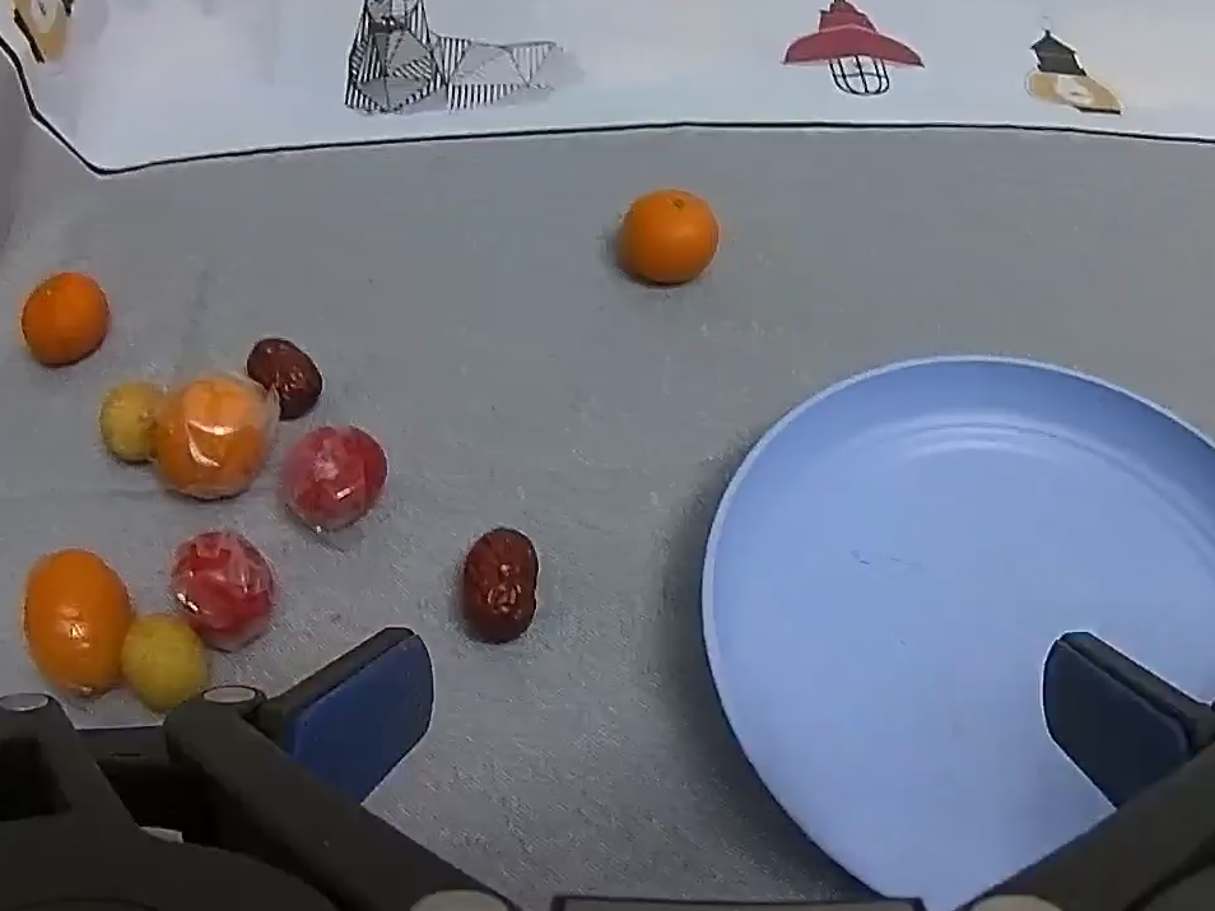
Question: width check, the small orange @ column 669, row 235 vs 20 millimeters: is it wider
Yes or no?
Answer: Yes.

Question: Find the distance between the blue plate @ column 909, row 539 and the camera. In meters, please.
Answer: Approximately 0.291 meters.

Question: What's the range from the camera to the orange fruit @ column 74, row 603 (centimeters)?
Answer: The camera is 21.0 centimeters from the orange fruit @ column 74, row 603.

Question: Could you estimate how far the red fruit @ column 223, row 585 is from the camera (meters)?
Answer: Maybe 0.227 meters.

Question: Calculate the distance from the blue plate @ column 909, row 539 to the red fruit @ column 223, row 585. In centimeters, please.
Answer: Just about 20.4 centimeters.

